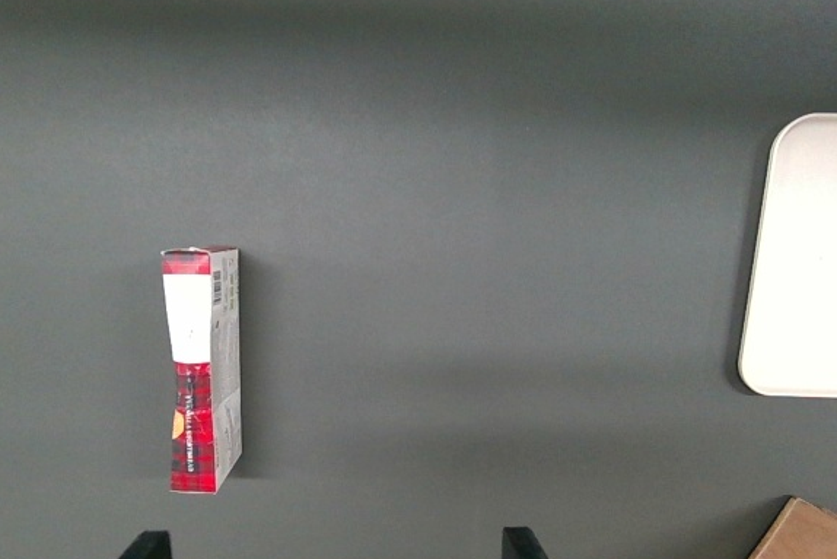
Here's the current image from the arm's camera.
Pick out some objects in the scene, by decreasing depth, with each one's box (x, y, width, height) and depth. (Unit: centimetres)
- white tray: [739, 114, 98, 283], 54.5 cm
- red and white box: [162, 247, 80, 246], 42.9 cm

